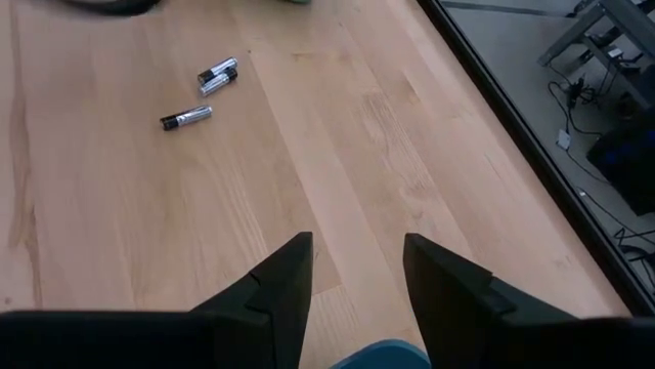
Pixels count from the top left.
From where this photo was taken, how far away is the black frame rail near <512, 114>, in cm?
~42.7 cm

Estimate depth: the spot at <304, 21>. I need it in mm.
~404 mm

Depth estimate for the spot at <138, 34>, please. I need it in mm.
~313 mm

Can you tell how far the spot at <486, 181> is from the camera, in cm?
~37.5 cm

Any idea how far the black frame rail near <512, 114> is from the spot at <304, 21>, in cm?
~29.0 cm

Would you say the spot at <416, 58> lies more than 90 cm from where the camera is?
no

